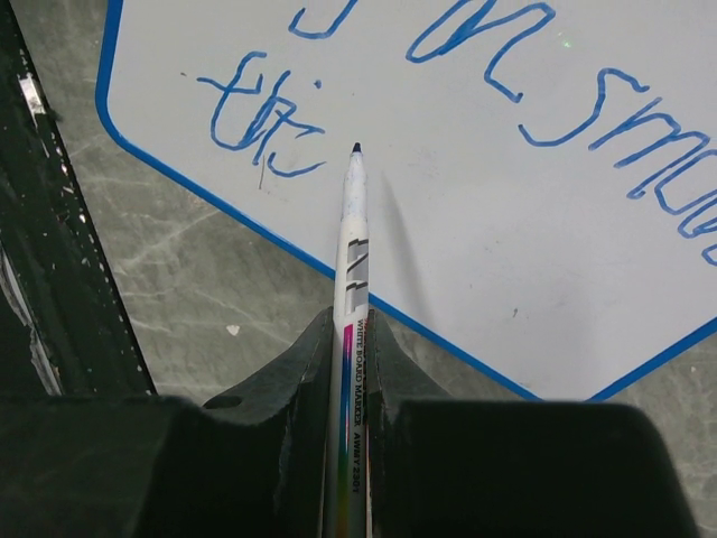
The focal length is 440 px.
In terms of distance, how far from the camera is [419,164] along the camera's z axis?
18.9cm

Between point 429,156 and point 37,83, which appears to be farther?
point 37,83

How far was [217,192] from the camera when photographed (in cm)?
21.9

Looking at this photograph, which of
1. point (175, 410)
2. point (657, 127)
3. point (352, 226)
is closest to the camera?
point (175, 410)

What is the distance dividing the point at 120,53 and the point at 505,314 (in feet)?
0.71

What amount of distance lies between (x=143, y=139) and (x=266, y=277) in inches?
5.97

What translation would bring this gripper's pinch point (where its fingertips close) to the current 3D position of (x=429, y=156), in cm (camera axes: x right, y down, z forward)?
(3.2, -6.5, 3.8)

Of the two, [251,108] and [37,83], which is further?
[37,83]

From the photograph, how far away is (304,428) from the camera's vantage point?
78mm

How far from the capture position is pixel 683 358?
379 mm

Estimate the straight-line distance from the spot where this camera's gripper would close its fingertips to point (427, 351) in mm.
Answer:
223

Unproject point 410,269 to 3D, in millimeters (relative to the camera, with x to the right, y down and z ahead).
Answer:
(21, 1, 218)

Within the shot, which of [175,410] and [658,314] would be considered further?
[658,314]

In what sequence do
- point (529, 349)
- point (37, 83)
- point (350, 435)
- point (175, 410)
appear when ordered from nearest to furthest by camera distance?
point (175, 410), point (350, 435), point (529, 349), point (37, 83)

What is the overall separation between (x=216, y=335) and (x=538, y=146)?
270 millimetres

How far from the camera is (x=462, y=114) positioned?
0.17 meters

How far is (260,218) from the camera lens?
22.2 cm

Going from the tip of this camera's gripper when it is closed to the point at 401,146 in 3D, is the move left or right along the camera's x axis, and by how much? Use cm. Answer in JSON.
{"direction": "right", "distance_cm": 2.0}

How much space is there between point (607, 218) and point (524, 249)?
3.6 cm

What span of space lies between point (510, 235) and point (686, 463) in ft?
1.14

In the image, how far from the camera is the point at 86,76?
1.054 ft

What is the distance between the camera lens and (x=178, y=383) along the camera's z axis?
1.127ft

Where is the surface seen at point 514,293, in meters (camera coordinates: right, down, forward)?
(0.071, 0.013, 0.214)

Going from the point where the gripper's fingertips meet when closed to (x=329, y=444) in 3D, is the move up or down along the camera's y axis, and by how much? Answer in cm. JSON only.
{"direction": "down", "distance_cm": 2.6}

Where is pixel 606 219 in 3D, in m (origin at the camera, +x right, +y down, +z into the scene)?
(0.102, -0.020, 0.186)

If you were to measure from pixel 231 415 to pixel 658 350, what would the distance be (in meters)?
0.22

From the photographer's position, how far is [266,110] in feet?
0.63
